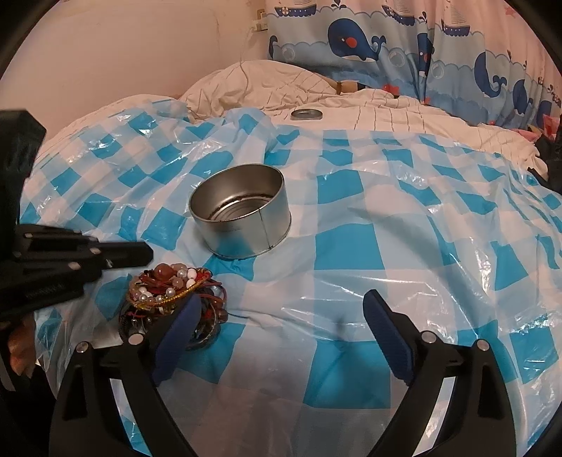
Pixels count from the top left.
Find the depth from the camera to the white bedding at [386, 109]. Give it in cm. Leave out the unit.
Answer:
59.2
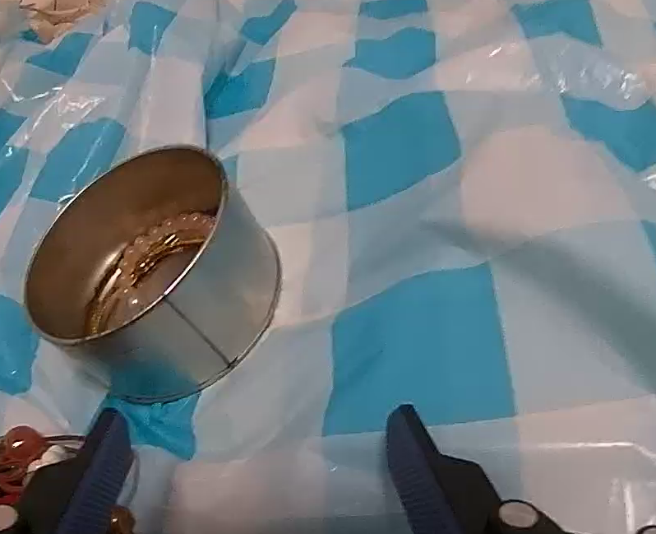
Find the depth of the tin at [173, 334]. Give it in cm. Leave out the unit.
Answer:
16.2
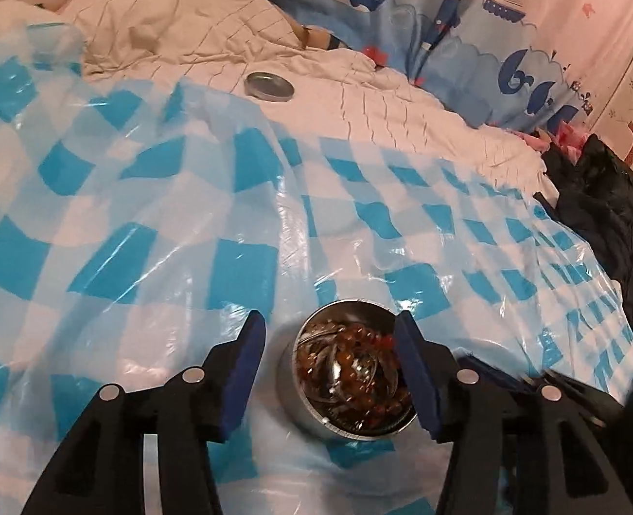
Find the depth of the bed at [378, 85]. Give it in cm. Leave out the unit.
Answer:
72.0
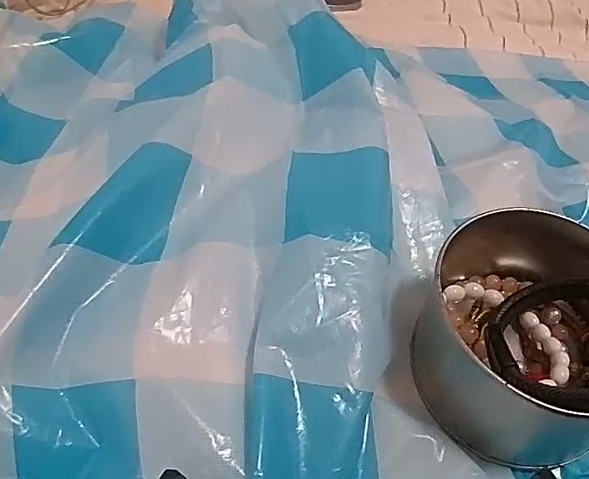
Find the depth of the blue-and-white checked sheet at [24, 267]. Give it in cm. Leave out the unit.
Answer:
19.9
